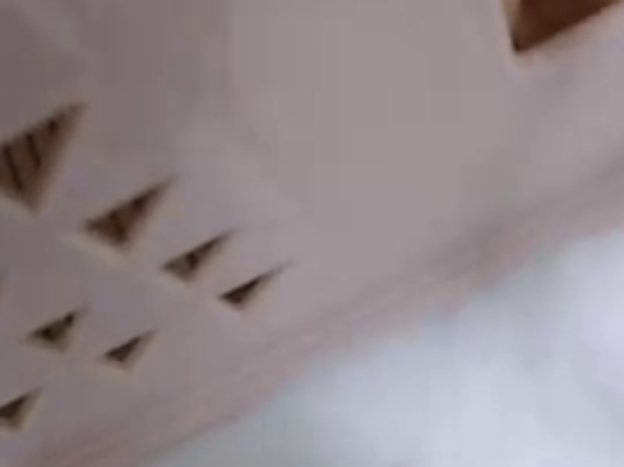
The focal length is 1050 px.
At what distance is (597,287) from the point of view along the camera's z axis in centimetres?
15.8

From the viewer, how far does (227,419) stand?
0.163 metres

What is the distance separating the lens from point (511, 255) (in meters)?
0.159

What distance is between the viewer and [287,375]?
0.534 ft

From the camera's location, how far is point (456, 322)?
16.1cm

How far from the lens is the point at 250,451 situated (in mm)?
162

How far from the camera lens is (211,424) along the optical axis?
6.44 inches

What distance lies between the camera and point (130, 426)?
163mm
